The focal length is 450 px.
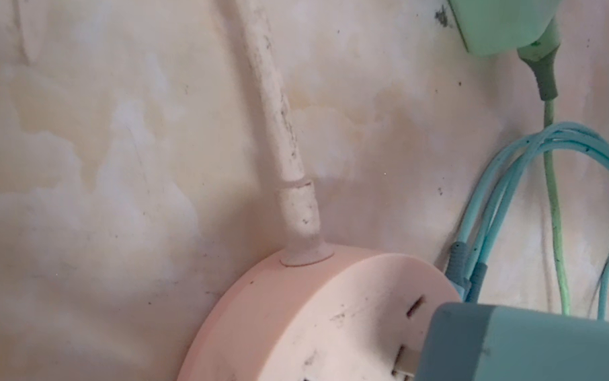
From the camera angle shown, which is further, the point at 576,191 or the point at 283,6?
the point at 576,191

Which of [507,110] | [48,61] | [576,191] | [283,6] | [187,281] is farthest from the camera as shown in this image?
[576,191]

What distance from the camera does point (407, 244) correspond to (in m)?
0.174

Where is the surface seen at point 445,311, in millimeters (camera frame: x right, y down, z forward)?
(32, 27, 110)

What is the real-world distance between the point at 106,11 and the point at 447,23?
13.2cm

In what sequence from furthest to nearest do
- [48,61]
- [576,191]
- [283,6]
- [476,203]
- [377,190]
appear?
1. [576,191]
2. [476,203]
3. [377,190]
4. [283,6]
5. [48,61]

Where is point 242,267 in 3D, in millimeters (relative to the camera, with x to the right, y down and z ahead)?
(-17, 20, 122)

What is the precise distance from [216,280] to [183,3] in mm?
64

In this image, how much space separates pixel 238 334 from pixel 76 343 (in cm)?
3.7

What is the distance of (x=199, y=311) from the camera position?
0.369 feet

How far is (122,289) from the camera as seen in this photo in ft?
0.322

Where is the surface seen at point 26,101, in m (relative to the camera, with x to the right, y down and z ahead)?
(-0.056, -0.017, 0.085)

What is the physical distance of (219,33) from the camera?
0.117 m

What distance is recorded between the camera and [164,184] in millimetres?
106

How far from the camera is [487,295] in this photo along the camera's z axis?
0.706ft

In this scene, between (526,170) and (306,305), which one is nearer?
(306,305)

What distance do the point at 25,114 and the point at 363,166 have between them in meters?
0.103

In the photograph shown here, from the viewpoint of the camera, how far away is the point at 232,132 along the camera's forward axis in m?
0.119

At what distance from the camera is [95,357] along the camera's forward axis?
93mm

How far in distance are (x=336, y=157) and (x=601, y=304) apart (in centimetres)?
24.7

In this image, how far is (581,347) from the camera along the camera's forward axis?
9.3 centimetres

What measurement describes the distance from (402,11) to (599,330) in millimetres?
113
